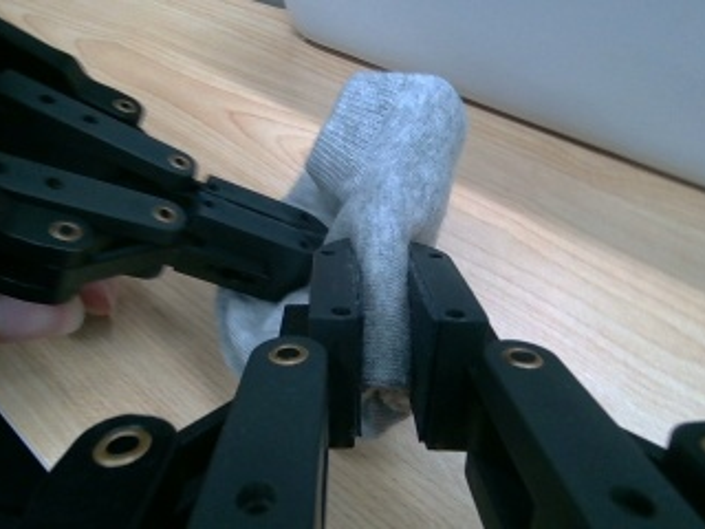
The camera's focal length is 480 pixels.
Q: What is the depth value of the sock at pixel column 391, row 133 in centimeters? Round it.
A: 9 centimetres
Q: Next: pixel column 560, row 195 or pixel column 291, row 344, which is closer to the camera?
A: pixel column 291, row 344
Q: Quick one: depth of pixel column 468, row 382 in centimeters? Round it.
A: 7 centimetres
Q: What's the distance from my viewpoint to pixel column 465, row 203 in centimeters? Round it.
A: 18 centimetres
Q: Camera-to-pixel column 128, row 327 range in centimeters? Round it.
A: 15 centimetres
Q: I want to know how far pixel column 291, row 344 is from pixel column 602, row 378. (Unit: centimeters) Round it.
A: 10 centimetres
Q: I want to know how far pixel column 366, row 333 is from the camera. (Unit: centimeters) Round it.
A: 9 centimetres
